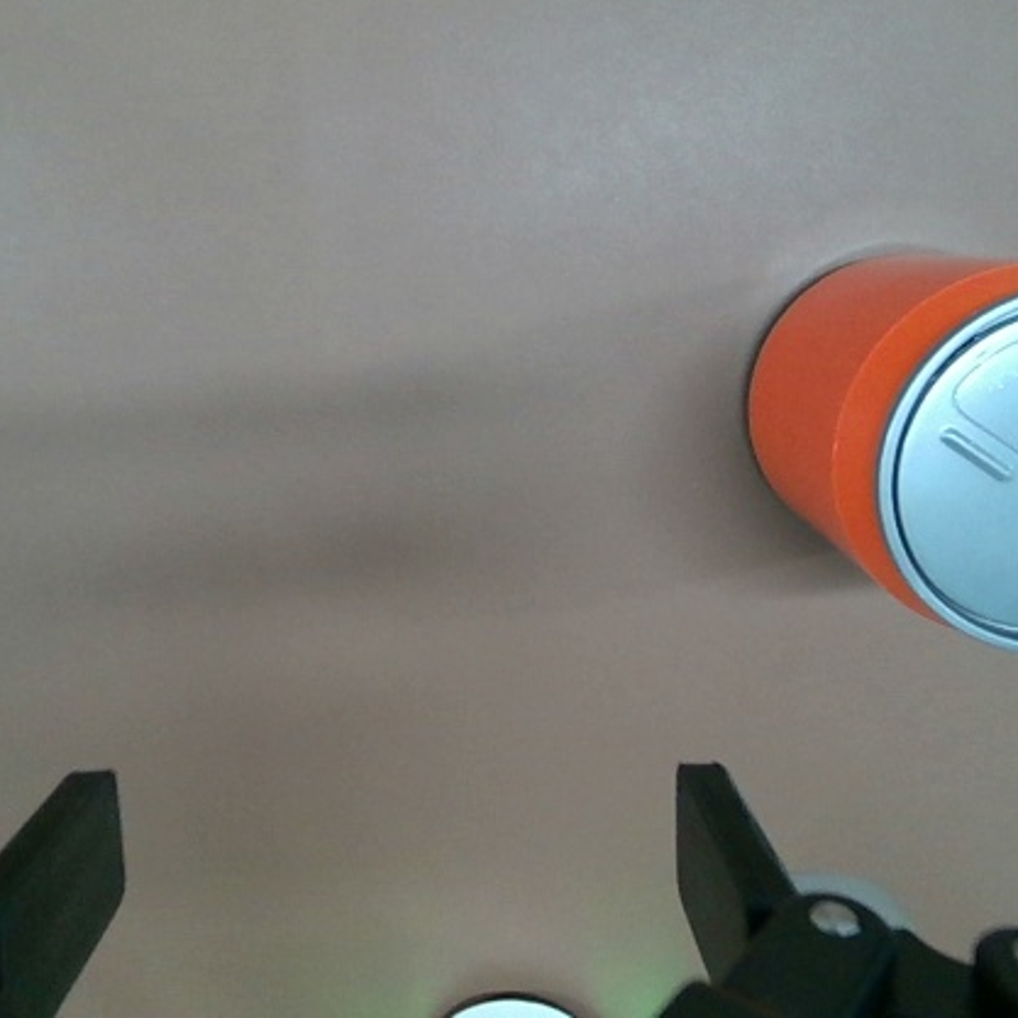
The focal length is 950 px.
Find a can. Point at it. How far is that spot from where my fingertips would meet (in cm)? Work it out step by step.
Where the fingertips would meet: pixel (400, 779), depth ≈ 16.4 cm
Can: pixel (1007, 433), depth ≈ 40.5 cm
Ahead = object depth - fingertip depth = 40.5 - 16.4 = 24.1 cm
Right of the fingertips ≈ 24.6 cm
Down from the fingertips ≈ -6.1 cm
Distance = √(ahead² + right² + down²) = √(24.1² + 24.6² + (-6.1)²) = 35.0 cm
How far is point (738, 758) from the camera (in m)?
0.662
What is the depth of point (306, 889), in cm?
70.4
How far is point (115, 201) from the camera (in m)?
0.609
